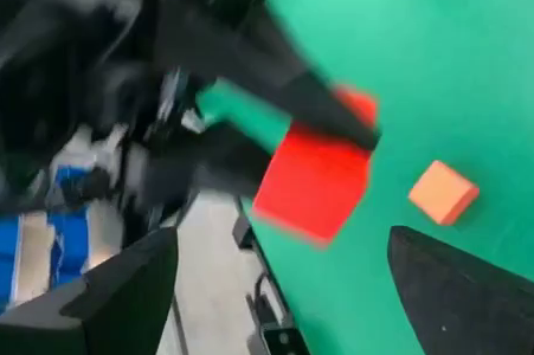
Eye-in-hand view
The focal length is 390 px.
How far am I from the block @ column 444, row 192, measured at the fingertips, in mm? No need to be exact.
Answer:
Approx. 183 millimeters.
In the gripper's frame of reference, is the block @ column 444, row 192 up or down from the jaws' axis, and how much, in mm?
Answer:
41 millimeters down.
